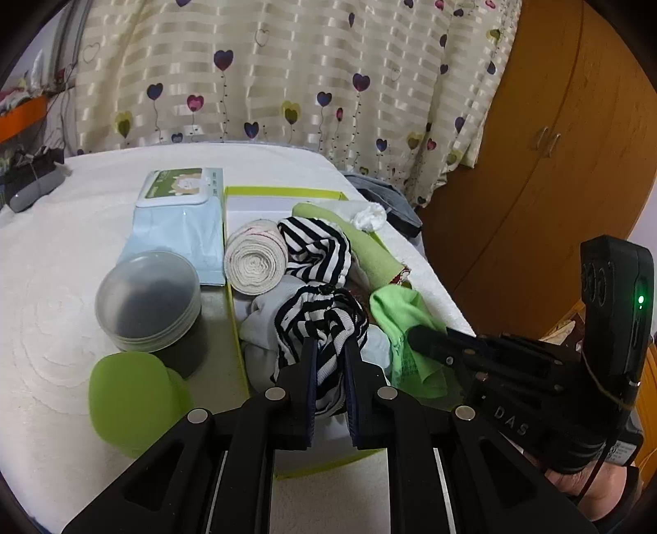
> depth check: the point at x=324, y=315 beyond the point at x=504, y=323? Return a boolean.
False
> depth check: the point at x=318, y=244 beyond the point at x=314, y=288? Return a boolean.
True
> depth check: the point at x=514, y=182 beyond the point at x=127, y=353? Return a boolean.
True
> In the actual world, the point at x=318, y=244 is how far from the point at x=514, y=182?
87.4 centimetres
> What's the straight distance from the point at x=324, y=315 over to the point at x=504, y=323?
94.0 centimetres
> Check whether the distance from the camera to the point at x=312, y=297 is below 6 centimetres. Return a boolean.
False
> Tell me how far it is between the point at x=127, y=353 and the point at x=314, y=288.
10.7 centimetres
